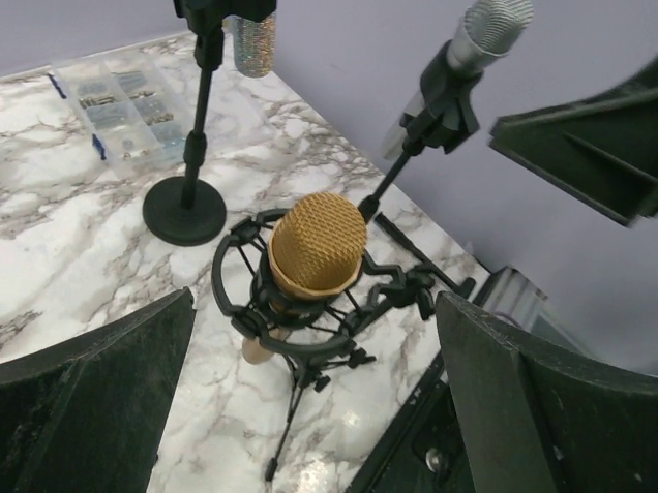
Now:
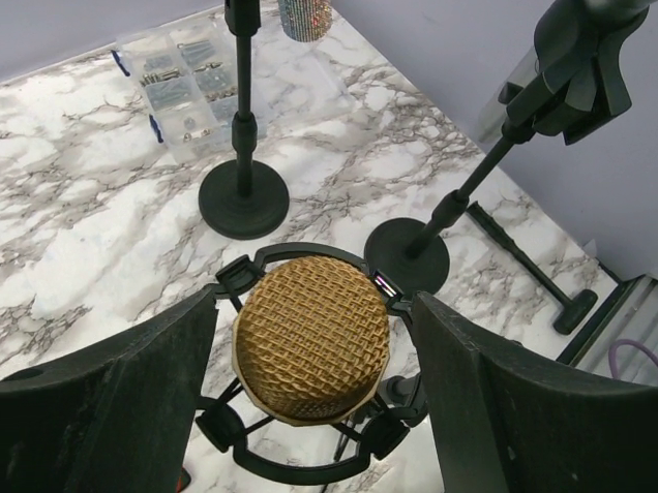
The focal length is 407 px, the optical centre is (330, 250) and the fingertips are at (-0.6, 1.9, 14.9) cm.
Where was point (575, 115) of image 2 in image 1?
[449, 133]
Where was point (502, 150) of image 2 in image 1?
[403, 161]
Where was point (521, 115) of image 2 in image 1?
[416, 134]
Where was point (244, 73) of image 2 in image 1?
[203, 98]
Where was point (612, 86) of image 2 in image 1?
[468, 116]
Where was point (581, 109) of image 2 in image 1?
[452, 129]
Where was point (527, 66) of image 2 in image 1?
[416, 102]
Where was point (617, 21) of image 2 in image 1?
[467, 77]
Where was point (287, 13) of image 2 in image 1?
[241, 55]
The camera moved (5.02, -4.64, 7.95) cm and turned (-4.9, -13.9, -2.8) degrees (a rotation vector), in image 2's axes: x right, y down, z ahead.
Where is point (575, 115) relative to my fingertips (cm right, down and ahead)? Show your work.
Match in image 1: (449, 133)
Lens distortion: small
Corrected for the turn = (449, 133) rotated by (4.9, 13.9, 2.8) degrees = (580, 88)
Disparity in y = 88 - 115 = -27 px
Pixels from centre = 88 - 250 = -162 px
Depth = (focal length · move down - pixels from centre · move ahead) / disparity = (407 · (-4.64) - (-162) · 7.95) / (-27) = (-1888.48 - (-1287.9)) / (-27) = -600.58 / (-27) = 22.2 cm
Right of the camera ≈ 13.6 cm
Down from the camera ≈ -7.5 cm
From the fingertips = (right, down, depth) - fingertips = (13.6, -7.5, 22.2) - (-0.6, 1.9, 14.9) = (14.2, -9.4, 7.3) cm
Between the fingers? no
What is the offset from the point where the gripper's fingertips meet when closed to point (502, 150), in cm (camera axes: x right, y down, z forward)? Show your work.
Match in image 1: (403, 161)
Lens distortion: small
Corrected for the turn = (403, 161) rotated by (4.9, 13.9, 2.8) degrees = (521, 121)
Disparity in y = 121 - 150 = -29 px
Pixels from centre = 121 - 250 = -129 px
Depth = (focal length · move down - pixels from centre · move ahead) / disparity = (407 · (-4.64) - (-129) · 7.95) / (-29) = (-1888.48 - (-1025.55)) / (-29) = -862.93 / (-29) = 29.8 cm
Right of the camera = (x - centre x) · depth / focal length = (502 - 330) · 29.8 / 407 = 12.6 cm
Down from the camera = (y - centre y) · depth / focal length = (150 - 250) · 29.8 / 407 = -7.3 cm
From the fingertips = (right, down, depth) - fingertips = (12.6, -7.3, 29.8) - (-0.6, 1.9, 14.9) = (13.2, -9.2, 14.9) cm
Between the fingers? no
